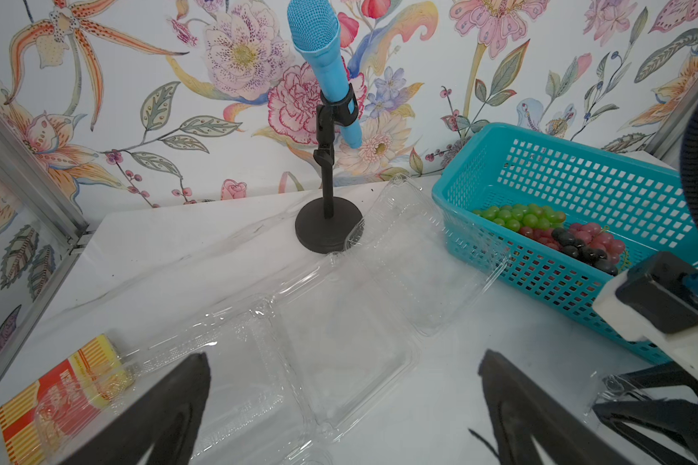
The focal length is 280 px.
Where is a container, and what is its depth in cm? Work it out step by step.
Pixel: (309, 348)
Edges: (236, 294), (328, 443)
Size in the image = √((328 − 236)² + (443 − 294)²) = 175 px
Physical size ≈ 19.6 cm
Distance from the camera = focal length × physical size / size in the image = 280 × 19.6 / 175 = 31.4 cm
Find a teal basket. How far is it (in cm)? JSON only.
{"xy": [512, 166], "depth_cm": 48.7}
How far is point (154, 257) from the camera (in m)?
0.420
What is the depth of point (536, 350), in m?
0.322
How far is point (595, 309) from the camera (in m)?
0.183
